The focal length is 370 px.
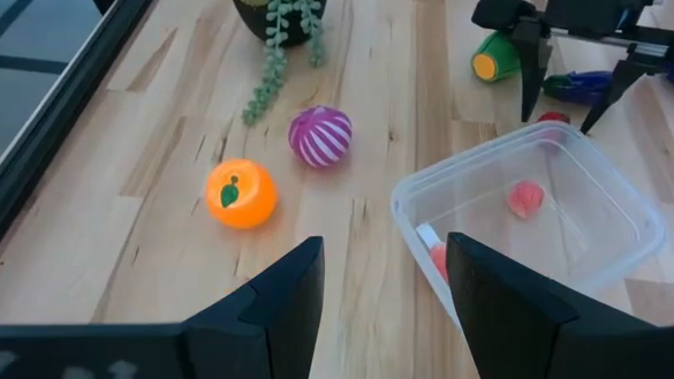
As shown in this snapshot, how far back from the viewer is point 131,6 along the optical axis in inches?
17.25

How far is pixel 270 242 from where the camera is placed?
30.0cm

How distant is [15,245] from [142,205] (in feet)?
0.314

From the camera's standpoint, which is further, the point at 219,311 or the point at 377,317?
the point at 377,317

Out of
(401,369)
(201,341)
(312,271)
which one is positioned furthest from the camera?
(401,369)

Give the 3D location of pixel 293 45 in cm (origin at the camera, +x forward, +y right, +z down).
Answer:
(41.1, -4.8, -15.9)

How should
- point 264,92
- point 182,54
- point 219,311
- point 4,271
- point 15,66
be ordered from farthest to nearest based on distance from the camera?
point 15,66 → point 182,54 → point 264,92 → point 4,271 → point 219,311

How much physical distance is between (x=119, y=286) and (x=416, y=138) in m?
0.276

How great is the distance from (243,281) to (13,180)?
0.211 metres

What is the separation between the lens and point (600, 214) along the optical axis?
0.289 meters

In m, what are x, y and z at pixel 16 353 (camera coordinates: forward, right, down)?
(0.037, -0.031, 0.016)

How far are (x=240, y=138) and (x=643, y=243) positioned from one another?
12.99 inches

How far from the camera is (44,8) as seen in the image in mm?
1956

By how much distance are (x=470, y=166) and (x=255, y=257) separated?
0.595ft

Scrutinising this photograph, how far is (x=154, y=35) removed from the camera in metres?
0.429

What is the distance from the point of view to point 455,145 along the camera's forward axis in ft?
1.149

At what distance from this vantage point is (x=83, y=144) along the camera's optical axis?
35.0cm

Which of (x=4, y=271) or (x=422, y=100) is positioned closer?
(x=4, y=271)

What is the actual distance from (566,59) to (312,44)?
0.286m

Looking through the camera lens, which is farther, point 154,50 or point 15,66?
point 15,66

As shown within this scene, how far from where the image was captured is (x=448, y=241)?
104 millimetres

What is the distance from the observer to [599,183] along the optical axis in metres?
0.281

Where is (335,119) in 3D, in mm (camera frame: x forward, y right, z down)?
(307, -1, -58)
